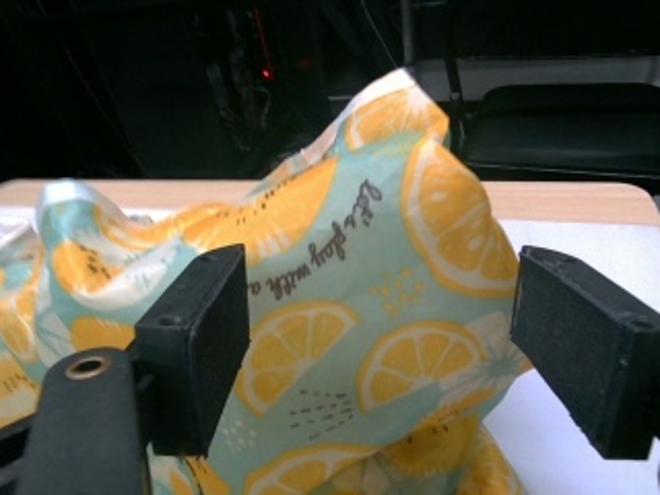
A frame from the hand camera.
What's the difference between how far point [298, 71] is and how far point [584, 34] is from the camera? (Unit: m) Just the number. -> 1.049
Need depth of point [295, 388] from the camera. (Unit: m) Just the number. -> 0.097
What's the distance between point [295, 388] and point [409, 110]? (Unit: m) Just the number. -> 0.066
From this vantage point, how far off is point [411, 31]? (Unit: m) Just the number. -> 1.444
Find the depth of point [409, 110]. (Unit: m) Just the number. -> 0.100
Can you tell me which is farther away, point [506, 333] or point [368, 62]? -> point [368, 62]
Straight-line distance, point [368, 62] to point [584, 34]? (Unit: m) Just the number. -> 1.263
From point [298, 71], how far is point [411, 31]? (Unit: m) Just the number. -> 0.525
